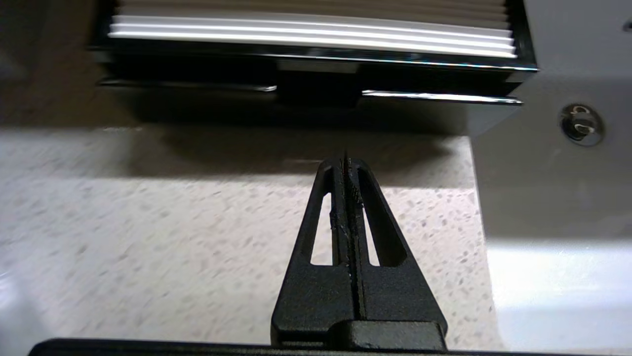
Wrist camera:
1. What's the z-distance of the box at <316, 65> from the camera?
It's roughly 157 mm from the lens.
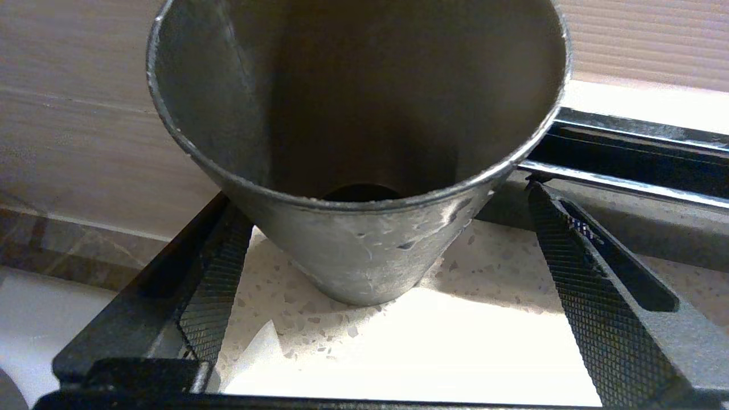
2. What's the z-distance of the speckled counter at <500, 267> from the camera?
It's roughly 163 mm from the lens.
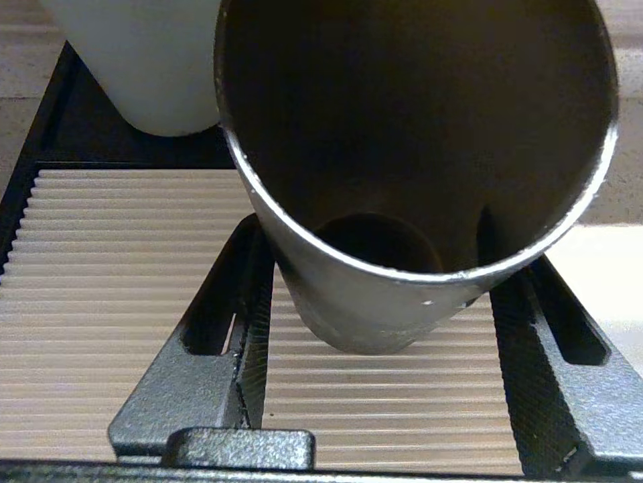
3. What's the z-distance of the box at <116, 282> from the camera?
It's roughly 177 mm from the lens.
